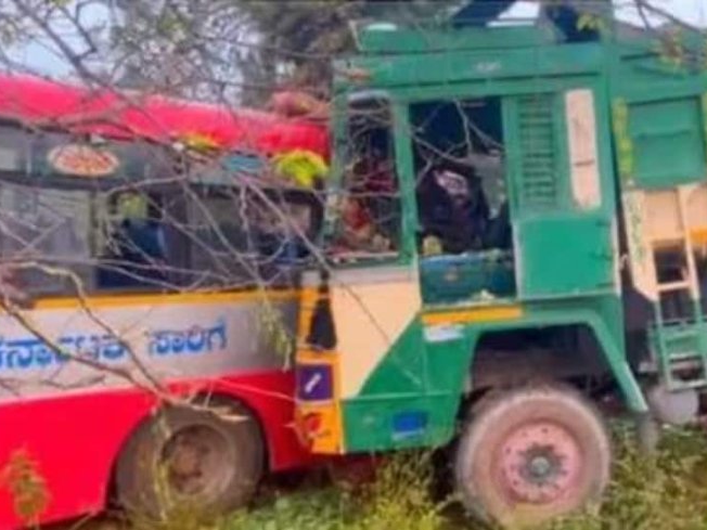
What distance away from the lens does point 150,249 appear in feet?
23.7

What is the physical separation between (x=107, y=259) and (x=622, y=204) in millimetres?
2439

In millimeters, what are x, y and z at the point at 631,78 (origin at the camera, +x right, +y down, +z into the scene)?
(1343, -901, 7298)

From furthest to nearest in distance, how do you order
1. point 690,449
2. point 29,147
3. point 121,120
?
point 690,449
point 29,147
point 121,120

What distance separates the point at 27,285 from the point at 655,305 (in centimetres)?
297

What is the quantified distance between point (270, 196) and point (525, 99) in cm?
223

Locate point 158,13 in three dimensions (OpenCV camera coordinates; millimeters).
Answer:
(-632, -817, 4943)

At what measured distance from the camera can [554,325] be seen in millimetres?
7244

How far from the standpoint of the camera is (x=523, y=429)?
7342 millimetres

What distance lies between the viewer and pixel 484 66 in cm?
717

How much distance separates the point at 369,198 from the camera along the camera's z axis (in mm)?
7227

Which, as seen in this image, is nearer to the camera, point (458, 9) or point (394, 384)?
point (458, 9)

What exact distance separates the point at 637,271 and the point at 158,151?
116 inches

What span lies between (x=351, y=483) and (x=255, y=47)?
3155 mm

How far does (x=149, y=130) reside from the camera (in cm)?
522

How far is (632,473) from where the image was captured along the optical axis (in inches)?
297

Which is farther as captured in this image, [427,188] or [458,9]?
[427,188]

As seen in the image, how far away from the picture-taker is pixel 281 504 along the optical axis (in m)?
7.73

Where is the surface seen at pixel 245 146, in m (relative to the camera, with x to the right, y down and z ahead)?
(-0.42, -0.46, 5.91)

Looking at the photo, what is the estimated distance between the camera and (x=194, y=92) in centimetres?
559

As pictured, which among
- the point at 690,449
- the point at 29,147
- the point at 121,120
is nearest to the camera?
the point at 121,120

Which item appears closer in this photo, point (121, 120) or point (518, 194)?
point (121, 120)

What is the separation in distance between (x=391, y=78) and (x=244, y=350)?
1.60 m
